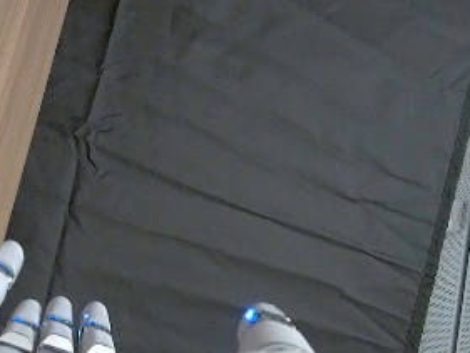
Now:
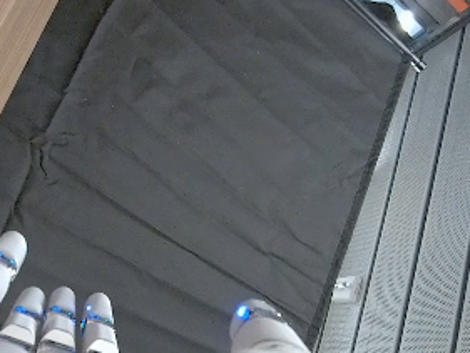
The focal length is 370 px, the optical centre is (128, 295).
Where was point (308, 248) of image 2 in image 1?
[409, 183]
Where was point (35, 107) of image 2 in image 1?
[72, 96]
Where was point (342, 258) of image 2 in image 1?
[455, 186]
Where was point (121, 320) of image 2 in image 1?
[199, 310]
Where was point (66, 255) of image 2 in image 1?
[125, 248]
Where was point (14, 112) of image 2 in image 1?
[51, 107]
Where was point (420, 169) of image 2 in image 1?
out of view
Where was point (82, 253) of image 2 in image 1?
[147, 245]
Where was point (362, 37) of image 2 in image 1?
out of view
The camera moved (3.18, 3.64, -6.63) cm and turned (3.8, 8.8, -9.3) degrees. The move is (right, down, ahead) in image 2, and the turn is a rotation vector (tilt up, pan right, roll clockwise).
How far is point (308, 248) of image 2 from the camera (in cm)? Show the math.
In image 1: (409, 183)
Lens distortion: small, but non-square pixels can throw off triangulation
Depth by eye ≈ 93.9 cm
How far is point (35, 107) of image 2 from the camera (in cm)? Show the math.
In image 1: (72, 96)
Lens distortion: small, but non-square pixels can throw off triangulation
Depth by eye ≈ 69.1 cm
